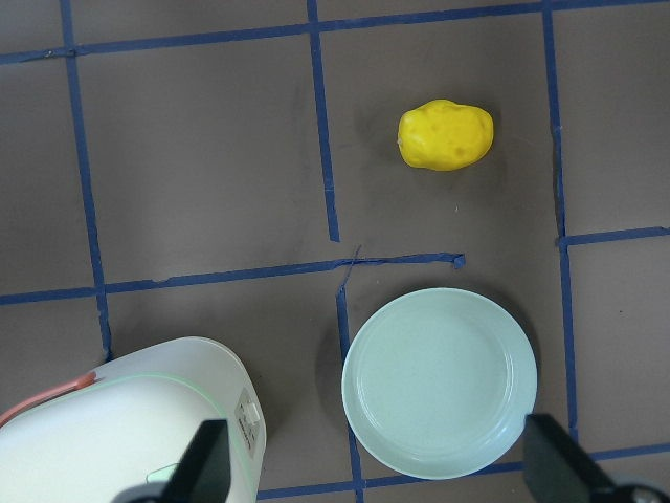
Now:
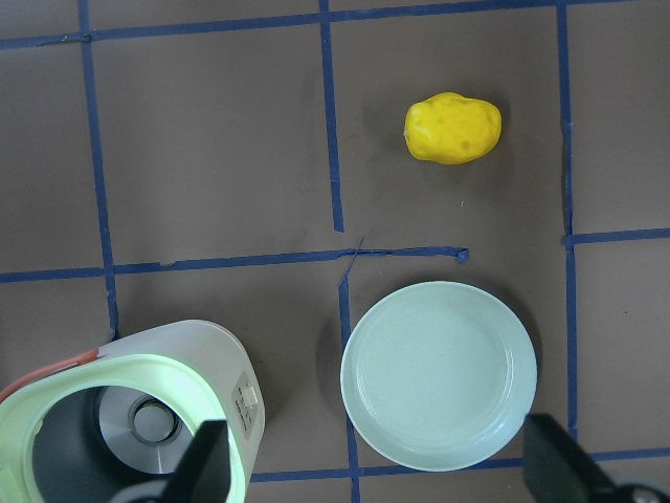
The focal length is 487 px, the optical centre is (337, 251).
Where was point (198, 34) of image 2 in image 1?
[185, 46]
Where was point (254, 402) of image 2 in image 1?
[257, 419]
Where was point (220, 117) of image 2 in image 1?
[210, 130]
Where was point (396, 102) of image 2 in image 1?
[388, 110]
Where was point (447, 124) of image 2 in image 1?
[441, 131]
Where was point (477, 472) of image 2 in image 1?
[481, 477]
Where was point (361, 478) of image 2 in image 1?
[365, 490]
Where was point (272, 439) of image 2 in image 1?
[274, 455]
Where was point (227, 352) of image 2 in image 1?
[227, 369]
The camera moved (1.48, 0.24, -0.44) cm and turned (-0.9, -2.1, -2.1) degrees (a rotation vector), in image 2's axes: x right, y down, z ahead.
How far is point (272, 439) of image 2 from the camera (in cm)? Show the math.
Same point in image 1: (274, 455)
Lens distortion: small
Corrected for the turn = (274, 455) rotated by (0.9, 2.1, 2.1) degrees = (285, 443)
Parallax in x = 285 - 272 = 13 px
Pixels from centre = 285 - 337 = -52 px
Depth = (focal length * move right - pixels from centre * move ahead) / parallax = (487 * 1.48 - (-52) * (-0.44)) / 13 = (720.76 - 22.88) / 13 = 697.88 / 13 = 53.7 cm
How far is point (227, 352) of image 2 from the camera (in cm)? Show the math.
Same point in image 1: (227, 369)
Lens distortion: small
Corrected for the turn = (227, 369) rotated by (0.9, 2.1, 2.1) degrees = (242, 356)
Parallax in x = 242 - 227 = 15 px
Pixels from centre = 242 - 337 = -95 px
Depth = (focal length * move right - pixels from centre * move ahead) / parallax = (487 * 1.48 - (-95) * (-0.44)) / 15 = (720.76 - 41.8) / 15 = 678.96 / 15 = 45.3 cm
